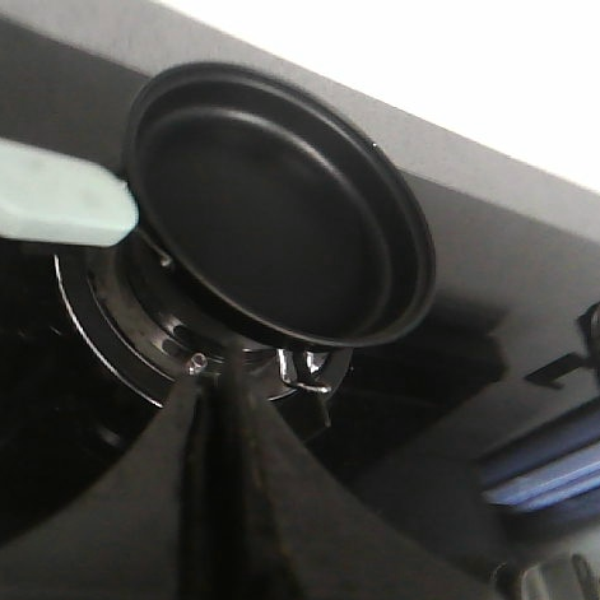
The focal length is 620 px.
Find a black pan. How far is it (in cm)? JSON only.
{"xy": [293, 229], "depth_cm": 32.9}
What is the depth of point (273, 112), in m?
0.35
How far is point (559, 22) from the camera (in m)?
0.55
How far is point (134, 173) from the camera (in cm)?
25.1
